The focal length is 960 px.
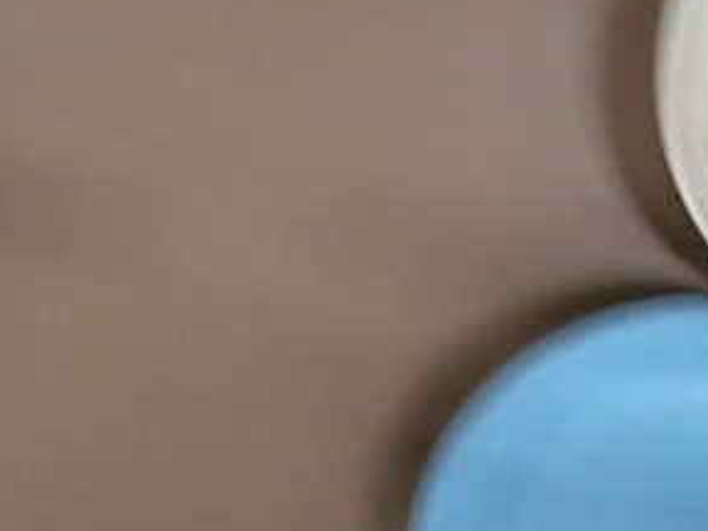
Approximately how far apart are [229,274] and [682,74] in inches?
6.48

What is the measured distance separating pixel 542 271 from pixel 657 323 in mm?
42

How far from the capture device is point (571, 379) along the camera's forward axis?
350 mm

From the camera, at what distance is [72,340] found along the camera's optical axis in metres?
0.332

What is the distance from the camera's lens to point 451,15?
0.319 metres

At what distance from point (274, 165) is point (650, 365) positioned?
0.496 feet

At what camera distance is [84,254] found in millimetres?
325

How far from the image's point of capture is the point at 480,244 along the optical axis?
34.1 cm

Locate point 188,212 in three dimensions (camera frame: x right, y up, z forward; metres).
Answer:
(-0.058, 0.018, 0.326)

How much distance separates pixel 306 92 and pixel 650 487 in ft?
0.631

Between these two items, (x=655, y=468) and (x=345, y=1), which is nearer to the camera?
(x=345, y=1)

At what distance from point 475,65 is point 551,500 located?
0.161 meters

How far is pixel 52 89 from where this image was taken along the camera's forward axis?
0.309m

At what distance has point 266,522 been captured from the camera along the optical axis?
35.9cm

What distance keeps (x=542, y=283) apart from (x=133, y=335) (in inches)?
5.74

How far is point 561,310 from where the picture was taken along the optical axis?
0.351m

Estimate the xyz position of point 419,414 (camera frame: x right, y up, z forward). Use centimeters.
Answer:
(2.3, -5.4, 35.5)

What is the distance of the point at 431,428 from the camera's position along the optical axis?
357mm

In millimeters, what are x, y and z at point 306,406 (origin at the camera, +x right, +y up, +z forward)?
(-18, -51, 349)
